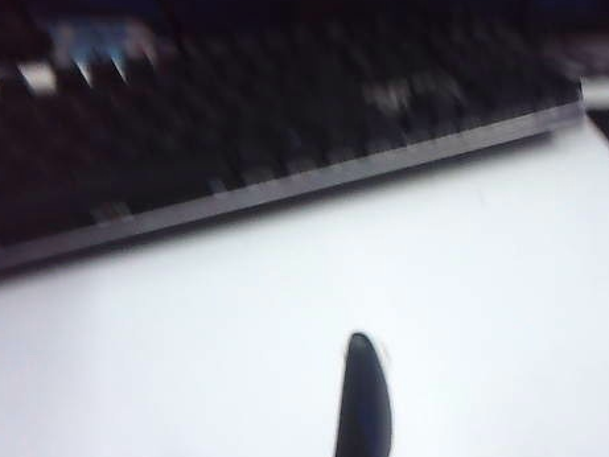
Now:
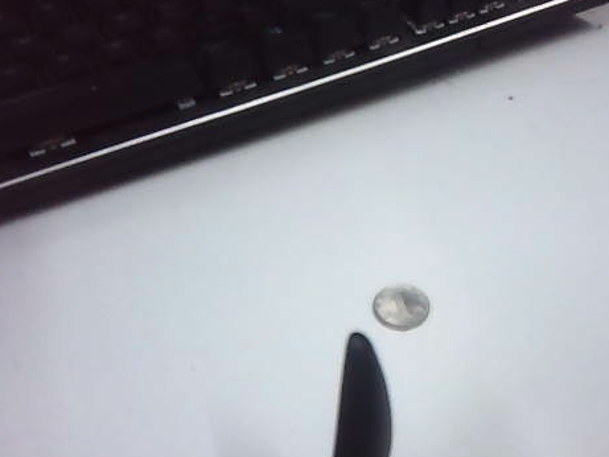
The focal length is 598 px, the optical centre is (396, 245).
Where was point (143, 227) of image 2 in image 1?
[176, 283]
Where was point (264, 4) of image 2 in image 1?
[288, 115]
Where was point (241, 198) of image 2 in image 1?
[255, 265]
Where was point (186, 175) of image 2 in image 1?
[213, 243]
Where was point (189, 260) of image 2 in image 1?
[210, 311]
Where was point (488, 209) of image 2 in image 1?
[451, 287]
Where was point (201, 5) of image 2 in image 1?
[239, 113]
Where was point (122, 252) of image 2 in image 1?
[158, 301]
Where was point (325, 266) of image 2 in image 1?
[316, 323]
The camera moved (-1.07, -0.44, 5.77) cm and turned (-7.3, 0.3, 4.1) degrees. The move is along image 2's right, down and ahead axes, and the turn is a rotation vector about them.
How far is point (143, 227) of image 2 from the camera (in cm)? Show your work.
Same point in image 1: (176, 283)
Lens distortion: small
Without the rotation = (176, 283) rotated by (7.3, -0.3, -4.1) degrees = (173, 223)
Shift in x = 173 - 143 = 30 px
Pixels from centre = 173 - 396 = -223 px
Depth = (focal length * move right - pixels from centre * move ahead) / shift = (598 * (-1.07) - (-223) * 5.77) / 30 = (-639.86 - (-1286.71)) / 30 = 646.85 / 30 = 21.6 cm
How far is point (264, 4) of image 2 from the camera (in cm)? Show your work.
Same point in image 1: (288, 115)
Lens distortion: small
Without the rotation = (288, 115) rotated by (7.3, -0.3, -4.1) degrees = (269, 41)
Shift in y = 41 - 4 = 37 px
Pixels from centre = 41 - 245 = -204 px
Depth = (focal length * move down - pixels from centre * move ahead) / shift = (598 * (-0.44) - (-204) * 5.77) / 37 = (-263.12 - (-1177.08)) / 37 = 913.96 / 37 = 24.7 cm
